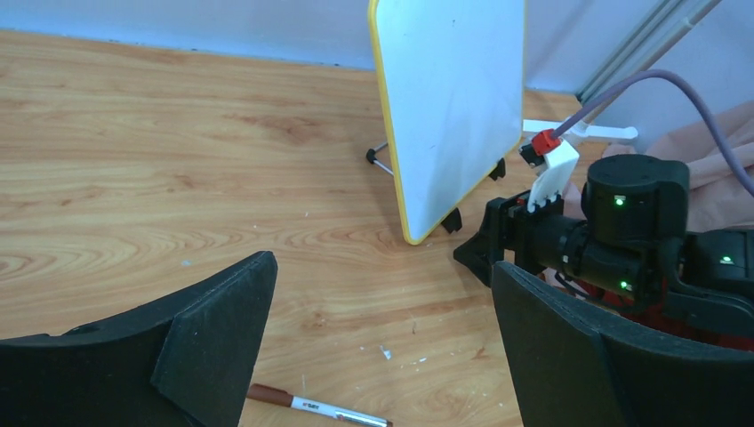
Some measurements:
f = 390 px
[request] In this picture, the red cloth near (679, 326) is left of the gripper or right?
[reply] right
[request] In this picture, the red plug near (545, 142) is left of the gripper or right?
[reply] right
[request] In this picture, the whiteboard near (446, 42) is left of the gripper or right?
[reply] right
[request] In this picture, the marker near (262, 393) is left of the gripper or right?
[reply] left
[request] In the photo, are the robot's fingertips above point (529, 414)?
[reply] Yep
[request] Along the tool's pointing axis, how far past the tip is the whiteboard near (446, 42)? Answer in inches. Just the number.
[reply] 13.3
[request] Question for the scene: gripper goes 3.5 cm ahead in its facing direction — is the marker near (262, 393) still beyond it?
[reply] Nope
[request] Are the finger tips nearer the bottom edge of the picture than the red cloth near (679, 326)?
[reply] Nope
